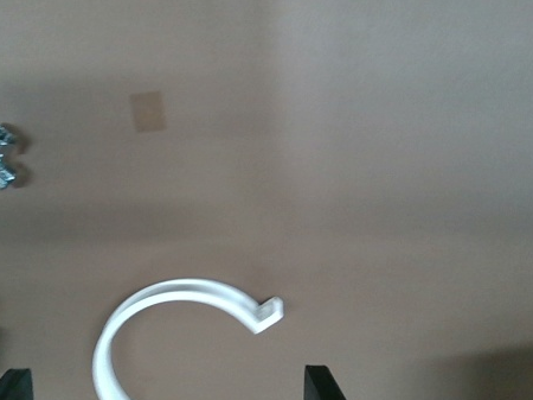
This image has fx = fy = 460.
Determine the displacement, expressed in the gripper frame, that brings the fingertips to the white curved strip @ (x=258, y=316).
right 60mm, then down 54mm, then forward 222mm
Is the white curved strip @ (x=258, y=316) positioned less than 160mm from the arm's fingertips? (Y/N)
N
